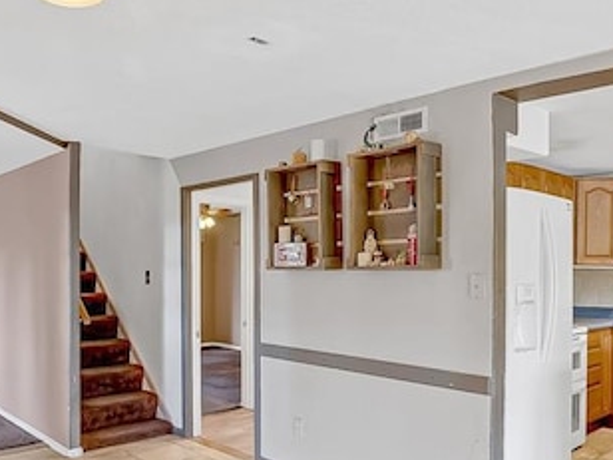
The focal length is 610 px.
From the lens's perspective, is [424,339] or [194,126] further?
[194,126]

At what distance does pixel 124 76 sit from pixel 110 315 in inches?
135

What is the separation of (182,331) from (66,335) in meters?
0.94

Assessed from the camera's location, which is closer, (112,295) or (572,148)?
(572,148)

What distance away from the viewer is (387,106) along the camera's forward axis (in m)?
3.55

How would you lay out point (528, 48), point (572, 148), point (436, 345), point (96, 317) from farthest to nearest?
point (96, 317)
point (572, 148)
point (436, 345)
point (528, 48)

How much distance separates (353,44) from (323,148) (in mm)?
1181

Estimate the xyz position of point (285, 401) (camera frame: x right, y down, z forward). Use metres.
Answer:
(-0.15, 1.17, 4.07)

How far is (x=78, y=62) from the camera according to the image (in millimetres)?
2923

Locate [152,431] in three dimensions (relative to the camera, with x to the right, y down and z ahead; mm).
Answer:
(-1296, 1688, 4963)

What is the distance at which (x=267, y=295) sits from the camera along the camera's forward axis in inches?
168

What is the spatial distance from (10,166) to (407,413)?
4.13m

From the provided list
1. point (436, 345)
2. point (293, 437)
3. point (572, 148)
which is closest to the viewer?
point (436, 345)

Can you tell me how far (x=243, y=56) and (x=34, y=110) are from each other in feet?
5.47

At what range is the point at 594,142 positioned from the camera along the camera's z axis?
15.0ft

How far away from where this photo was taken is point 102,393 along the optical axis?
5.21 metres

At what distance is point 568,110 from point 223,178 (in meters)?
2.37

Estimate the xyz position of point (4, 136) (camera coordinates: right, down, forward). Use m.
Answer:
(-2.13, -0.65, 4.38)

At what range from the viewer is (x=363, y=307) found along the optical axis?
3619mm

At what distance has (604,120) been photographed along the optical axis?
3975 millimetres

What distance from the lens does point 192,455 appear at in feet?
14.7

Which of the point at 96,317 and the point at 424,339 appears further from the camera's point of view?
the point at 96,317

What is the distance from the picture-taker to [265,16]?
7.88 ft
